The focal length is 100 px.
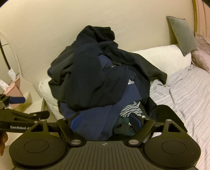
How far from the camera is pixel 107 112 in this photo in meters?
0.341

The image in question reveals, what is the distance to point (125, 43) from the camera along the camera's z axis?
0.650 meters

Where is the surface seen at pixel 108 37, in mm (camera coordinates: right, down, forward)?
(25, -326, 530)

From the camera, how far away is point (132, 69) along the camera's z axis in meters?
0.515

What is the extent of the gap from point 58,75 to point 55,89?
0.069 metres

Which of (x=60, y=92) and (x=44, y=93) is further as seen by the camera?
(x=44, y=93)

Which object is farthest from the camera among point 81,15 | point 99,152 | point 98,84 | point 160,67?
point 160,67

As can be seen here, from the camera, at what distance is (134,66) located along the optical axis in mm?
534

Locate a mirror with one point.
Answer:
(3, 52)

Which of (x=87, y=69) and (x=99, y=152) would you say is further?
(x=87, y=69)

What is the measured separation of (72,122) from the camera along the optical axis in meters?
0.093

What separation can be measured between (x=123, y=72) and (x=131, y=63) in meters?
0.151

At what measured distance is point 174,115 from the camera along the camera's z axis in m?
0.372

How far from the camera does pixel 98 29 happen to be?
0.490 meters

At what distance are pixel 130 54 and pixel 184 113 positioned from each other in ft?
1.549

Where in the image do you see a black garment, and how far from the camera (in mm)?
[169,113], 382 mm

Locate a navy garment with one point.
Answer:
[97,117]

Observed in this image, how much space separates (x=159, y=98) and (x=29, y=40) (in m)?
0.830

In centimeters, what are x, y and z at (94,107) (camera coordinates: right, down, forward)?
(-3.6, 6.2, 35.5)

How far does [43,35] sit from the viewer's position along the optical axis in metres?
0.431
